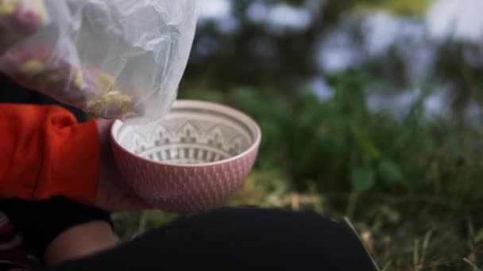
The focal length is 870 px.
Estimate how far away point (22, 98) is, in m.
0.907
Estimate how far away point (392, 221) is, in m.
1.100
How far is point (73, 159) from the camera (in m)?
0.855
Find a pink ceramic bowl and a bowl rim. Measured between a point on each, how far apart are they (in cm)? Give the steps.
Pink ceramic bowl: at (187, 155), depth: about 93.3 cm
Bowl rim: at (198, 104), depth: about 92.5 cm
Difference across the image: about 5.6 cm
Depth difference = 93.3 - 92.5 = 0.8 cm
Straight-line distance = sqrt(difference across the image^2 + depth difference^2) = sqrt(5.6^2 + 0.8^2) = 5.7 cm
